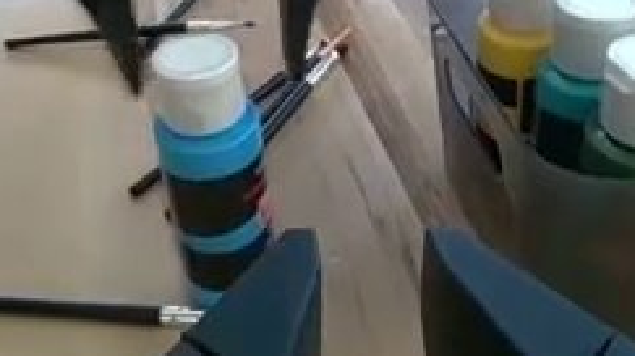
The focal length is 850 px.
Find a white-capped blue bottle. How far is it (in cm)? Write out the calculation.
Location: (207, 116)
Endpoints: (165, 176), (263, 156)
Size in pixels = √((263 - 165)² + (176 - 156)²) = 100 px
True size ≈ 3.1 cm
Distance from the camera = focal length × true size / size in pixels = 850 × 3.1 / 100 = 26.4 cm
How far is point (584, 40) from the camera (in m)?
0.258
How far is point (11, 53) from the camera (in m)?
0.466
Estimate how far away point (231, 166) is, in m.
0.263
